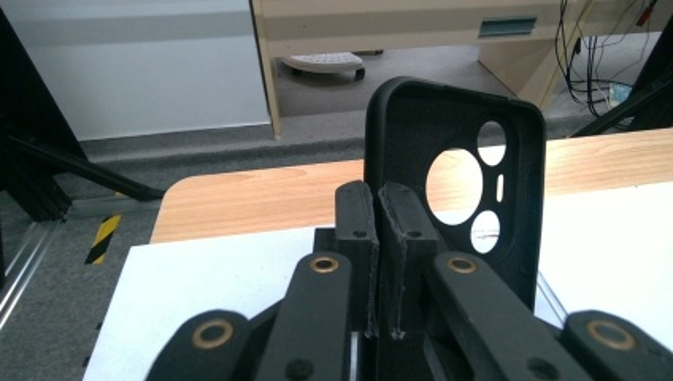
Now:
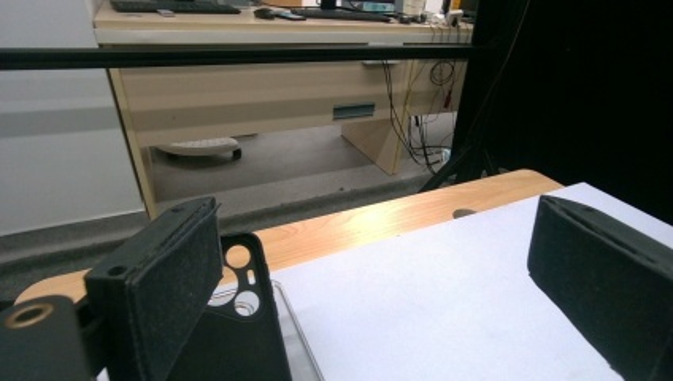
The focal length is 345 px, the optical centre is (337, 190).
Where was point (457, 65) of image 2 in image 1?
out of view
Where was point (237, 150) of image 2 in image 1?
[361, 69]
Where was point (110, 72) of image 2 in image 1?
out of view
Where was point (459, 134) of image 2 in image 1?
[655, 63]
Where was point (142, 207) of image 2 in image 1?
[267, 120]
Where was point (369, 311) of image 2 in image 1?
[605, 295]
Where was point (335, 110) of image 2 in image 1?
[484, 24]
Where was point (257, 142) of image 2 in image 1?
[382, 62]
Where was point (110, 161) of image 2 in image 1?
[243, 70]
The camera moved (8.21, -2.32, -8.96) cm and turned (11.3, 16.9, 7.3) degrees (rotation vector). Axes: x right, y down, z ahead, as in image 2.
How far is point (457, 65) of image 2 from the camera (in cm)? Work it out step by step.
In image 1: out of view, so can't triangulate
Depth by eye ≈ 172.3 cm
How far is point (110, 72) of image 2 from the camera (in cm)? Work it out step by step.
In image 1: out of view, so can't triangulate
Depth by eye ≈ 109.1 cm
